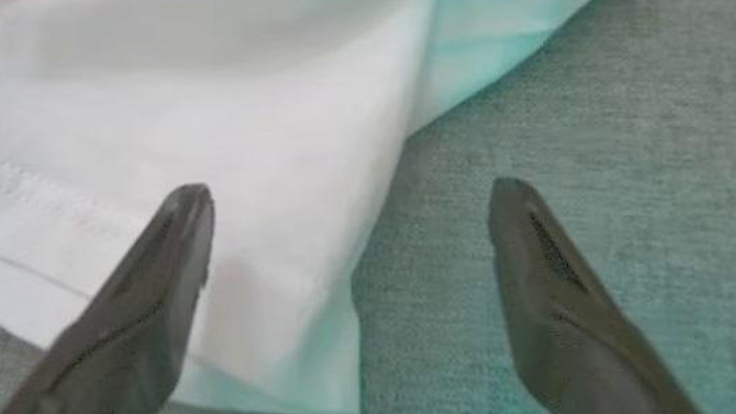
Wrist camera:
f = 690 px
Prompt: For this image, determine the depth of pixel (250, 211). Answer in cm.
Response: 11.8 centimetres.

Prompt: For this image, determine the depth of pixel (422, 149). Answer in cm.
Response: 13.1 centimetres.

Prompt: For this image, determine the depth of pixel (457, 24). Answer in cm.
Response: 12.4 centimetres.

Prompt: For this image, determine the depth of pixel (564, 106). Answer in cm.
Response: 13.0 centimetres.

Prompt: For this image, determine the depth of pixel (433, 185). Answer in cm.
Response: 12.8 centimetres.

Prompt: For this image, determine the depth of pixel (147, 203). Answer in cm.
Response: 12.9 centimetres.

